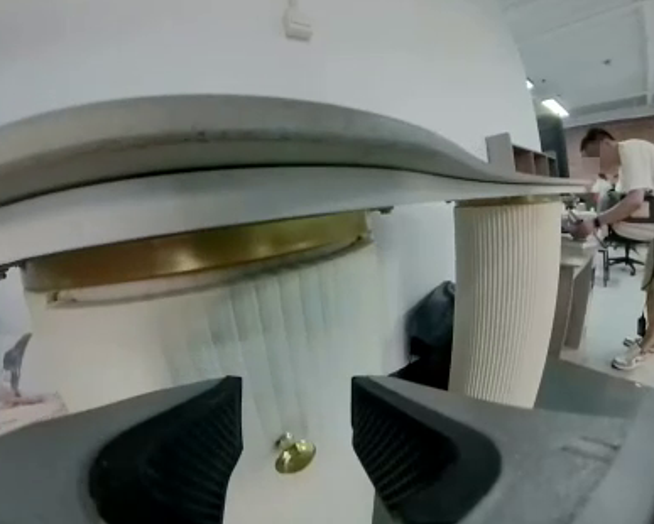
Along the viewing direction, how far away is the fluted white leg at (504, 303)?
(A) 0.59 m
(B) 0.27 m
A
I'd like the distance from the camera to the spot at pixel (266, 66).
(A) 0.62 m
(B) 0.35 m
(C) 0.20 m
A
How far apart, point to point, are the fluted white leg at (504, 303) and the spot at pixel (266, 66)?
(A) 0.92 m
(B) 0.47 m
A
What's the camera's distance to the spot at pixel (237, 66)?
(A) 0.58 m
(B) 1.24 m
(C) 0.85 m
A
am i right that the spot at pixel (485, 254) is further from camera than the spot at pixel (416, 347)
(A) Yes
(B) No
B
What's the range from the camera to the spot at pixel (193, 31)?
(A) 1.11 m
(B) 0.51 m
B
